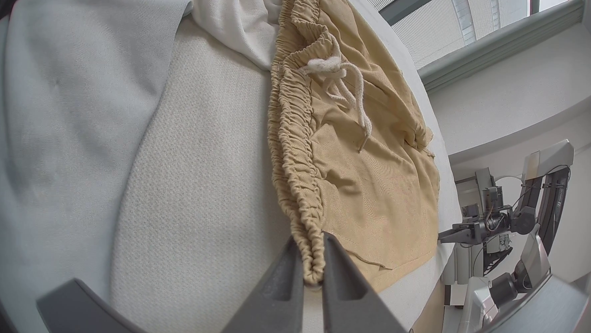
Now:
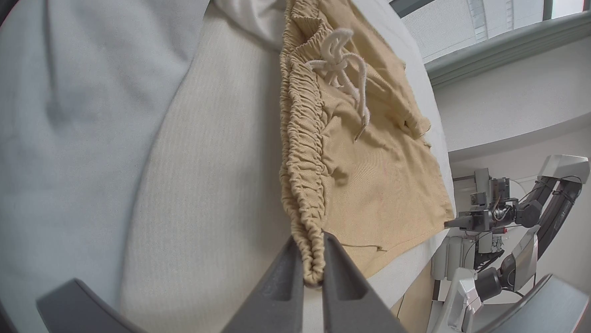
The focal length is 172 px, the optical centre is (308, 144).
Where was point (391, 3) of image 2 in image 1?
[380, 12]
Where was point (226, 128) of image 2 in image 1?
[211, 176]
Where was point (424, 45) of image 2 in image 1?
[414, 52]
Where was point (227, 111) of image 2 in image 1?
[211, 154]
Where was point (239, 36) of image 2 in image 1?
[223, 56]
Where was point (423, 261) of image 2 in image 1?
[436, 276]
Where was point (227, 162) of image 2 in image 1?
[215, 220]
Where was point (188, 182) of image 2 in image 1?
[170, 251]
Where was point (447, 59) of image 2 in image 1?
[439, 63]
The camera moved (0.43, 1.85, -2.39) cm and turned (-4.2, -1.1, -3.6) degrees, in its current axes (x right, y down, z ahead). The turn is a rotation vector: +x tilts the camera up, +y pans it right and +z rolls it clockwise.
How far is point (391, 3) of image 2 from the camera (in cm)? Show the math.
Match in image 1: (380, 12)
Lens distortion: too large to triangulate
Depth ≈ 104.4 cm
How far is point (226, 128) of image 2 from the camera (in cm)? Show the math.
Match in image 1: (211, 176)
Lens distortion: too large to triangulate
Depth ≈ 10.9 cm
